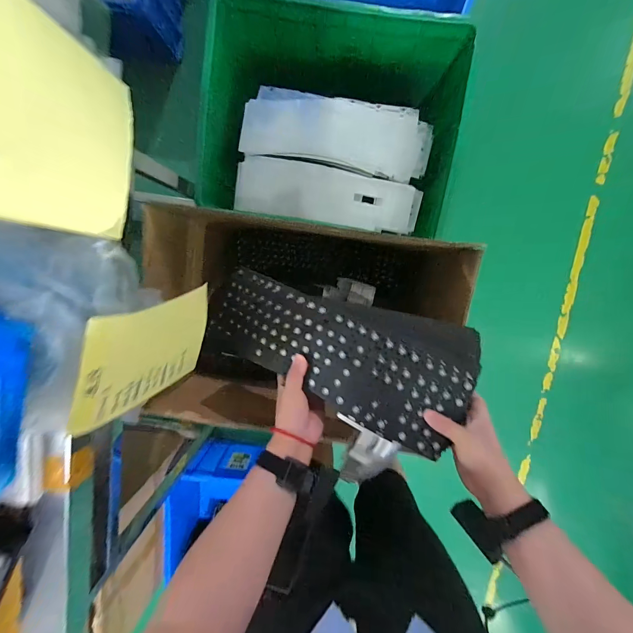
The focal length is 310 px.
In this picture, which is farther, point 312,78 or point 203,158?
point 312,78

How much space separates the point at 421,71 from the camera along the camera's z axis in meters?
0.817

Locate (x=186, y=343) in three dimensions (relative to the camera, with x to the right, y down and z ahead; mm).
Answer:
(-173, 35, 409)

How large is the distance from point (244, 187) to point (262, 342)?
0.512 metres

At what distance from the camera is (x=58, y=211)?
247 millimetres

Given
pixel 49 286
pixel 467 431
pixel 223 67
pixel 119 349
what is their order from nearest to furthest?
pixel 49 286
pixel 119 349
pixel 467 431
pixel 223 67

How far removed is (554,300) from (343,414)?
1199 mm

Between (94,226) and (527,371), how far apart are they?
4.977 ft

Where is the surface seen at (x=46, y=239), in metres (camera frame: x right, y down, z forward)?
(-0.212, -0.061, 0.242)

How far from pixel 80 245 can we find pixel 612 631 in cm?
57.7

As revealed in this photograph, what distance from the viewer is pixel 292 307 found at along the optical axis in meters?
0.473

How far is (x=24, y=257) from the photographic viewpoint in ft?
0.773

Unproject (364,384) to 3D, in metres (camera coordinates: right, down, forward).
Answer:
(0.066, 0.095, 0.428)

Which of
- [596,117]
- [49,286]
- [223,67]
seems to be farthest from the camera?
[596,117]

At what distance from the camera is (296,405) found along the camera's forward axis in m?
0.446

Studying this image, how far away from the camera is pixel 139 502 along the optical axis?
862 mm

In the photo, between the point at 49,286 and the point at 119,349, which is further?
the point at 119,349

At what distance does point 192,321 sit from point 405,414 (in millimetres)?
313

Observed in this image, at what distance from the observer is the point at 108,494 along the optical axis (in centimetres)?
58.9

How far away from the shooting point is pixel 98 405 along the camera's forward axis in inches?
11.84

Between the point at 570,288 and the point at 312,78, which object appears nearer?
the point at 312,78

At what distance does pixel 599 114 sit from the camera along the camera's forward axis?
3.478ft

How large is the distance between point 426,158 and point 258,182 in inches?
17.45
